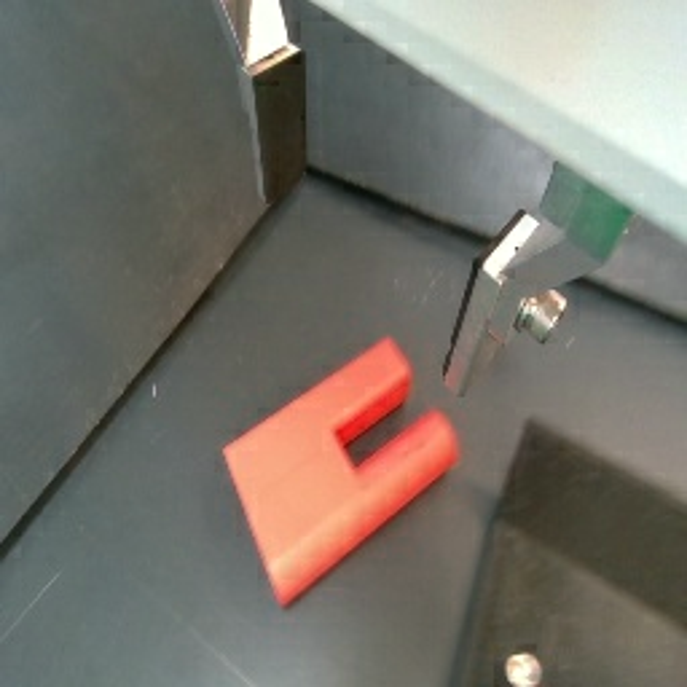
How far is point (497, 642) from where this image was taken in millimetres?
179

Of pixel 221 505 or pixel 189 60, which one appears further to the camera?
pixel 189 60

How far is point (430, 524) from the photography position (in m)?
0.21

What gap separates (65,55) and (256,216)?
132 mm

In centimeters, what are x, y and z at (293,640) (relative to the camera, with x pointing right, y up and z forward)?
(-1.9, -9.9, 18.7)

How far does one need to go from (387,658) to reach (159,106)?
274mm

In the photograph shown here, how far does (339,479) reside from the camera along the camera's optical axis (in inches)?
7.82

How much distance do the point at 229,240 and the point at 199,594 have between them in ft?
0.58

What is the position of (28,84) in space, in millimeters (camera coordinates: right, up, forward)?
(-167, 107, 226)

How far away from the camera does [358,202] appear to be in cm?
33.5

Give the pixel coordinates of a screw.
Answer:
[524,669]

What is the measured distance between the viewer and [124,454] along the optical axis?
0.23m

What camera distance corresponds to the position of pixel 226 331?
274mm

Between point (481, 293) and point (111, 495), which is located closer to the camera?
point (481, 293)

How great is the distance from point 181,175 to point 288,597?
209 millimetres

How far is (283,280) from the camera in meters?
0.30

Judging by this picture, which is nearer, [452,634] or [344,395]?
[452,634]

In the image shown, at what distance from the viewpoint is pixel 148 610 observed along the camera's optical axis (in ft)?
0.64
